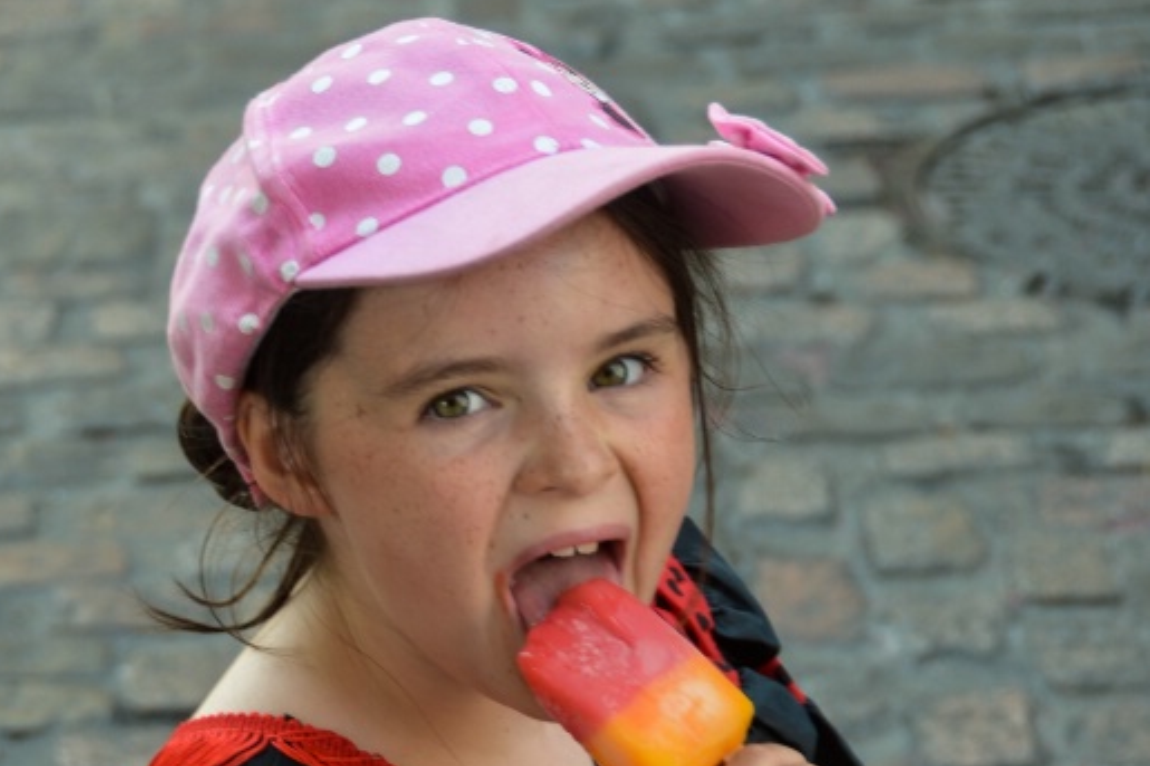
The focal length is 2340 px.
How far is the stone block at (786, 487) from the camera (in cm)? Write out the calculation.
Edges: (739, 491), (832, 491)
Actual size ≈ 19.8 cm
Size in pixels = 832 - 739 = 93 px
Depth = focal length · actual size / size in pixels = 2340 · 19.8 / 93 = 498.2 cm
